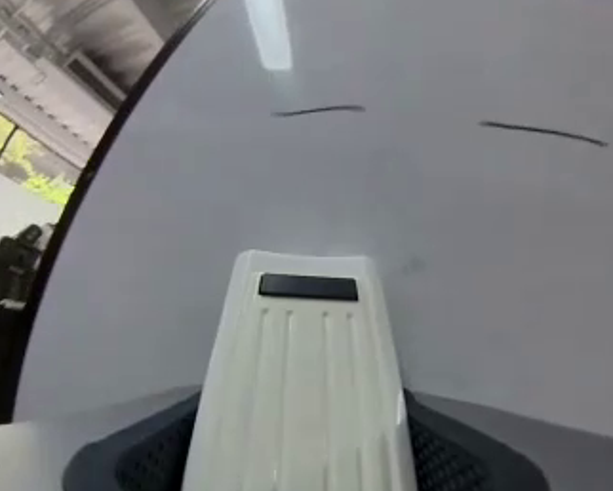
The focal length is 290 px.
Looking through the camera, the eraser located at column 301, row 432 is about 0.07 meters away.
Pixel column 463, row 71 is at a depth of 0.15 meters.
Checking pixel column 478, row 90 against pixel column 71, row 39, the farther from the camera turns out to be pixel column 71, row 39.
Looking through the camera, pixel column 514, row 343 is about 0.10 meters away.
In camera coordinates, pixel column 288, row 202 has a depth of 0.14 meters.
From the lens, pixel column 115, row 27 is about 1.75 meters away.
